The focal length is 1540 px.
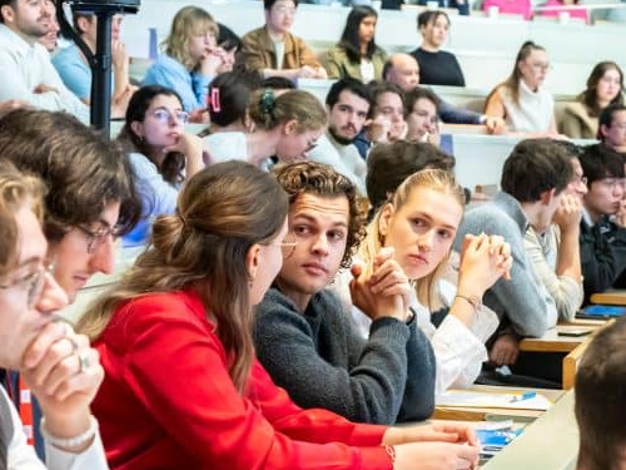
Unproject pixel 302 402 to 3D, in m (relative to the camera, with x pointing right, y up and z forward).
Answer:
(-0.02, -0.35, 3.17)

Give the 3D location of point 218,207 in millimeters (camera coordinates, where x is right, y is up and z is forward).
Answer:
(-169, 49, 2757)

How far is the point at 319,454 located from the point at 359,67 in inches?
271

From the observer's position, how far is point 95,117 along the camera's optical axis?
3990 mm

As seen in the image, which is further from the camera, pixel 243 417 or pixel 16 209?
pixel 243 417

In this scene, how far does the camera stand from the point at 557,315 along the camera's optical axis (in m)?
5.49

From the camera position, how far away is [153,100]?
17.2 feet

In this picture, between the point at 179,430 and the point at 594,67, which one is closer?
the point at 179,430

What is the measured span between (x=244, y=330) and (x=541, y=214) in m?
3.14

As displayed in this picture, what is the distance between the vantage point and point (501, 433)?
318 centimetres

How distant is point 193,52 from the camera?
779 cm

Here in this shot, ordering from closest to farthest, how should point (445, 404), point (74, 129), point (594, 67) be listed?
point (74, 129), point (445, 404), point (594, 67)

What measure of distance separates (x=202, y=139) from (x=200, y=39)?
218 cm

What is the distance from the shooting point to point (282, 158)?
571cm

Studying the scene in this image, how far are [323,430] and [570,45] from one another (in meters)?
8.14

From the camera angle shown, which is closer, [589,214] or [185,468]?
[185,468]

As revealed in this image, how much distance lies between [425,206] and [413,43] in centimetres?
713

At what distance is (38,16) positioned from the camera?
6.32 meters

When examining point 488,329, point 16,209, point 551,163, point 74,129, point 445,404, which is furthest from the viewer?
point 551,163

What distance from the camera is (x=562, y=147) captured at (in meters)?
5.77

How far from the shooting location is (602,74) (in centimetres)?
959

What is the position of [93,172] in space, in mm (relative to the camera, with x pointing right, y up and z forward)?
(-339, 97, 2369)

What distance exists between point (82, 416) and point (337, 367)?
136 centimetres
